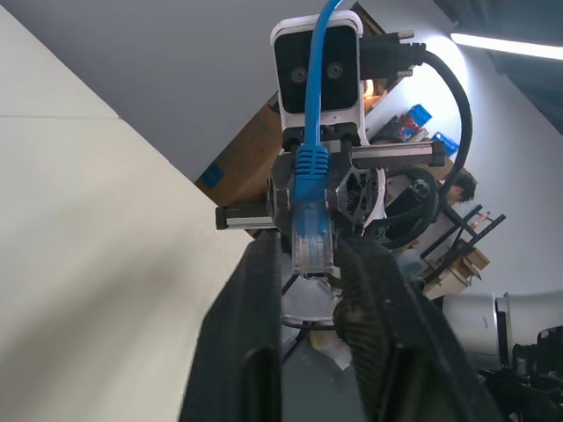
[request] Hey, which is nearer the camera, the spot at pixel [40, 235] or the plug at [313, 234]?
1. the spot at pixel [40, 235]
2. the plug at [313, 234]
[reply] 2
